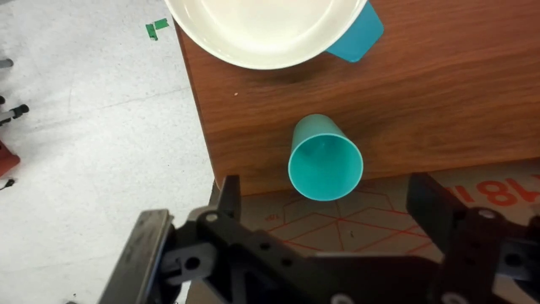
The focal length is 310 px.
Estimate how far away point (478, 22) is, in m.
0.230
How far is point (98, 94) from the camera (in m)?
1.051
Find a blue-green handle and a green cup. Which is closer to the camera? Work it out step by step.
Blue-green handle: pixel (358, 35), depth ≈ 18.5 cm
Green cup: pixel (325, 166), depth ≈ 24.9 cm
Compare the depths: 18.5 < 24.9
Answer: blue-green handle
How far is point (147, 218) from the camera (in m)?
0.115
